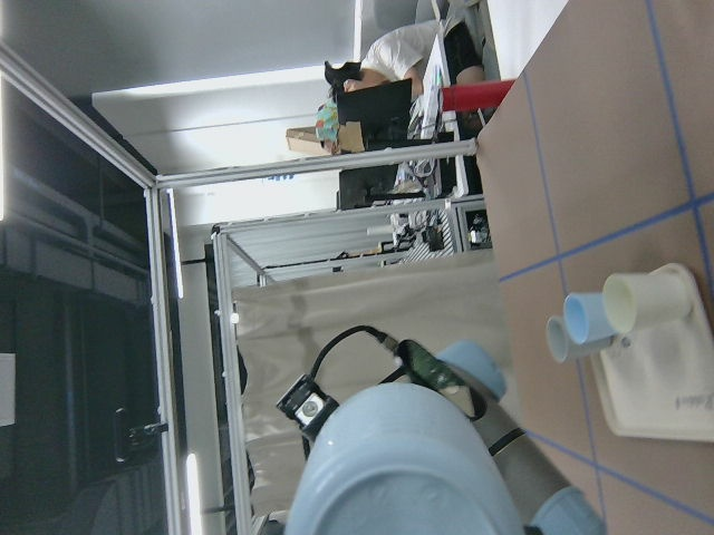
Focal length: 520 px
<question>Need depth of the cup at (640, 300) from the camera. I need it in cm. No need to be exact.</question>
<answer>The z-distance from the camera to the cup at (640, 300) is 63 centimeters.</answer>
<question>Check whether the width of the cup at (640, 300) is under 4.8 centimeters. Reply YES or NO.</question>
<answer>NO</answer>
